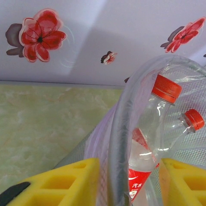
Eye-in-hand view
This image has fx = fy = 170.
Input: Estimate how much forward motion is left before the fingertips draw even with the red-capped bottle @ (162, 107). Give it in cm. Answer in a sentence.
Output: Counting only the direction the gripper points, the red-capped bottle @ (162, 107) is ahead of the jaw tips by 7cm.
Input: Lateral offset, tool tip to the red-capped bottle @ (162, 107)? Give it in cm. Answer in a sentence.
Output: The side-to-side move that centers the gripper on the red-capped bottle @ (162, 107) is 3cm to the right.
